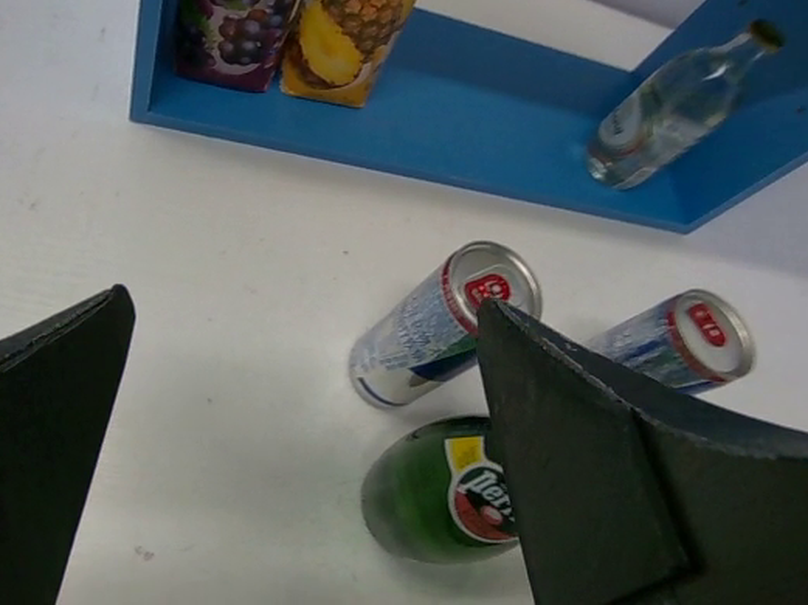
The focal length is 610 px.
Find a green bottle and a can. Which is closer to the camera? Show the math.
Green bottle: at (438, 504), depth ≈ 27.2 cm
Can: at (424, 342), depth ≈ 30.9 cm
Comparison: 27.2 < 30.9
Answer: green bottle
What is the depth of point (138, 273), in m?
0.376
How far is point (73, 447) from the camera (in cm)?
11.7
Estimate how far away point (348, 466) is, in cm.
36.1
